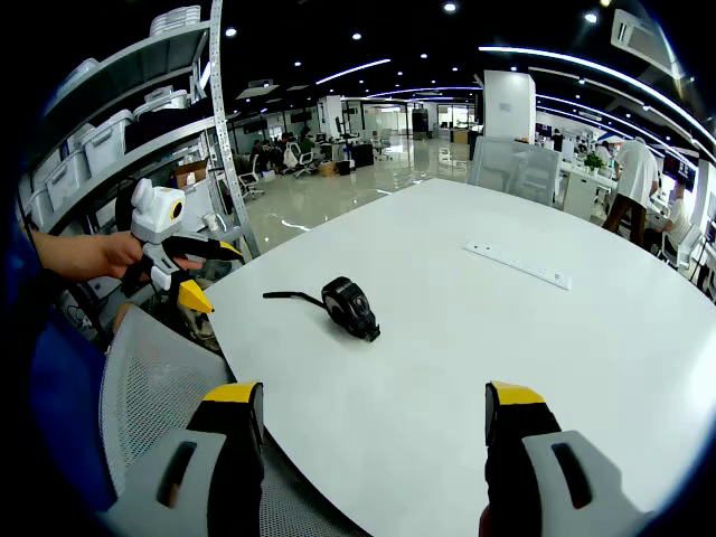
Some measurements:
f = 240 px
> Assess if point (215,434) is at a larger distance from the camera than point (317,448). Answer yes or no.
No
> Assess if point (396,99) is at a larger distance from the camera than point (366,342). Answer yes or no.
Yes
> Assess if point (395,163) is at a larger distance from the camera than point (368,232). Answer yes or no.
Yes
